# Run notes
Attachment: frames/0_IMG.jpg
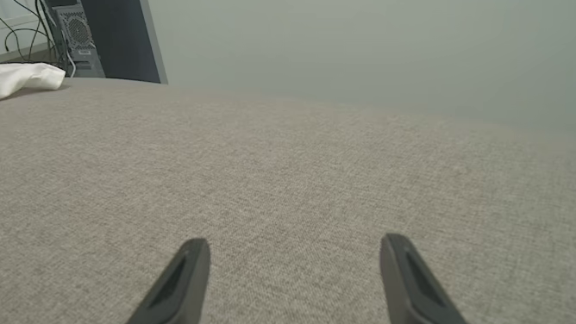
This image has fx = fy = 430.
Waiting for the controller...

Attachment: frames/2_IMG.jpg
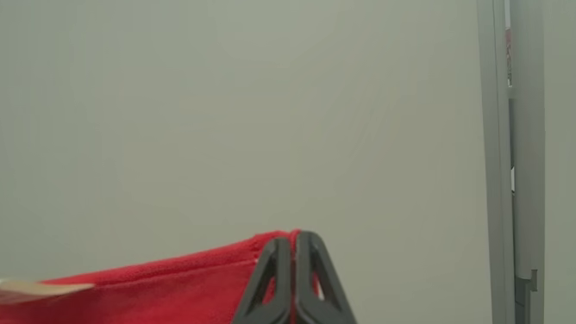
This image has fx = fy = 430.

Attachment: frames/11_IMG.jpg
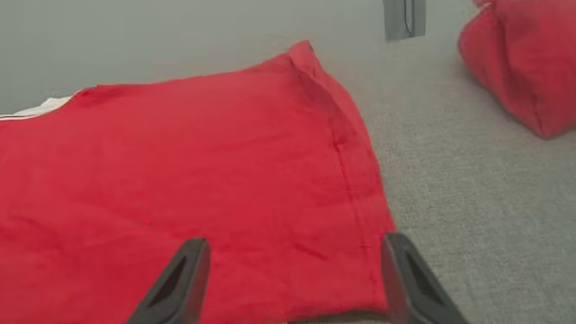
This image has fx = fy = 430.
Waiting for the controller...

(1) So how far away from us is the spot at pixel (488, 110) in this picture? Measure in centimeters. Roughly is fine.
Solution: 29
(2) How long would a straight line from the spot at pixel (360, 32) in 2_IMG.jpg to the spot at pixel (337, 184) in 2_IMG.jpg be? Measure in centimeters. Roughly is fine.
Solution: 21
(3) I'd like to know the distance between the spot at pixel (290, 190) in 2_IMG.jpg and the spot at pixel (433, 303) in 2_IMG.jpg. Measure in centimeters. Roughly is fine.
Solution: 27
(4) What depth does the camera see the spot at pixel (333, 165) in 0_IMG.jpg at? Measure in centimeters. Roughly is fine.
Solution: 22
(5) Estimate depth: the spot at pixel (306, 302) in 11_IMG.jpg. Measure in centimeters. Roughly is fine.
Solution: 18
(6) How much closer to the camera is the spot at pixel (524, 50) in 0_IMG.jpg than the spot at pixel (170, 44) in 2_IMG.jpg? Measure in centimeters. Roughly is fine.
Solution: 15
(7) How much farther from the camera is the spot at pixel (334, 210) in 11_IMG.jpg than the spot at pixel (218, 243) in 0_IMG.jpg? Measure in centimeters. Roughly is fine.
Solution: 6
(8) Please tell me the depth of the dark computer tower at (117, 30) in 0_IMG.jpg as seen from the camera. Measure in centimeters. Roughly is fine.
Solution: 156
